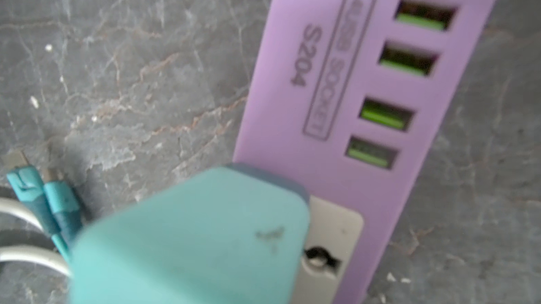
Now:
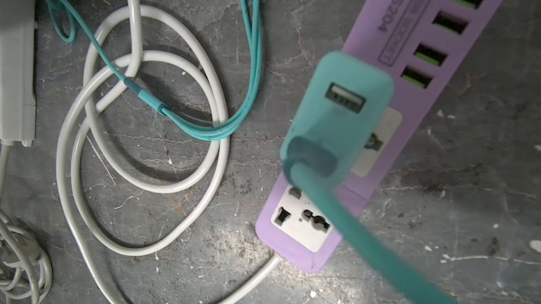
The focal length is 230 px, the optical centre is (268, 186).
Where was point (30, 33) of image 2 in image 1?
out of view
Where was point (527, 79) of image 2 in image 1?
[484, 232]
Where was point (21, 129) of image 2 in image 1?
out of view
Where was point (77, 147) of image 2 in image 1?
out of view
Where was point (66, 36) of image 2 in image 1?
out of view
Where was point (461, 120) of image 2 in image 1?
[419, 284]
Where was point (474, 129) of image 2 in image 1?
[437, 293]
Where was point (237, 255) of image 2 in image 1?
out of view
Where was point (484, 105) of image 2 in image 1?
[441, 264]
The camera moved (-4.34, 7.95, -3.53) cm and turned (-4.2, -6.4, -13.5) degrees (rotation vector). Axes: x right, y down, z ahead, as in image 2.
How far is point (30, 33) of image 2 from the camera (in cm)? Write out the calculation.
In image 1: out of view, so can't triangulate
Estimated depth ≈ 22.6 cm
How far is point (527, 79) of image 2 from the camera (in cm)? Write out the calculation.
In image 1: (484, 232)
Lens distortion: small, but non-square pixels can throw off triangulation
Estimated depth ≈ 11.4 cm
